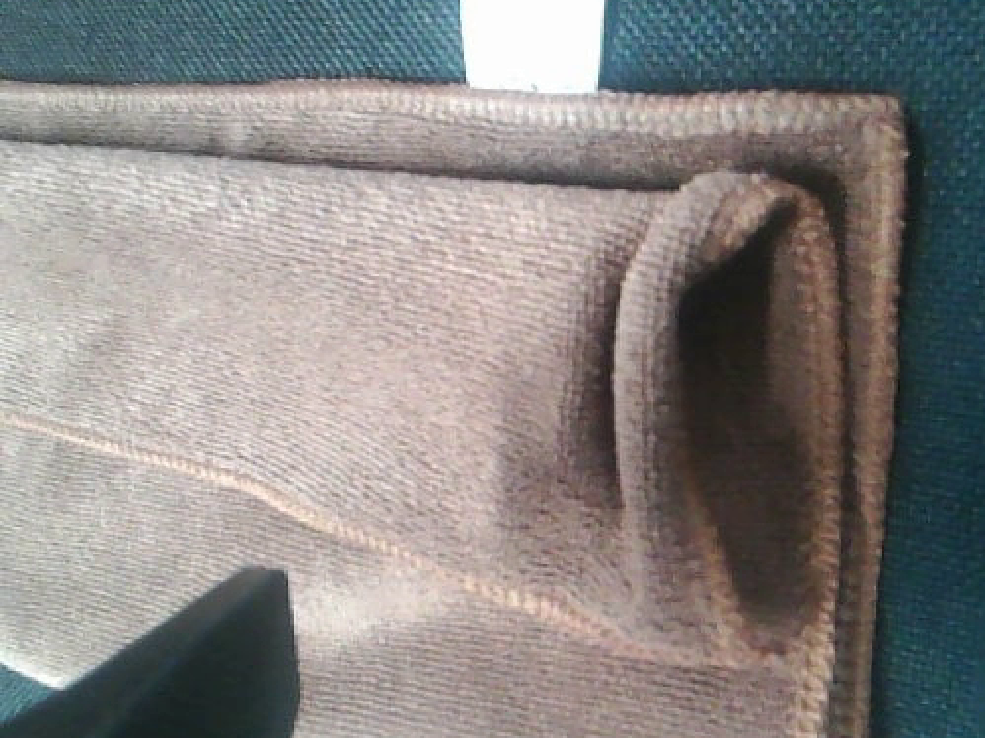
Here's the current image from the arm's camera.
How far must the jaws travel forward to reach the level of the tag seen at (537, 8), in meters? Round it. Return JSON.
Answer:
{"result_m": 0.06}
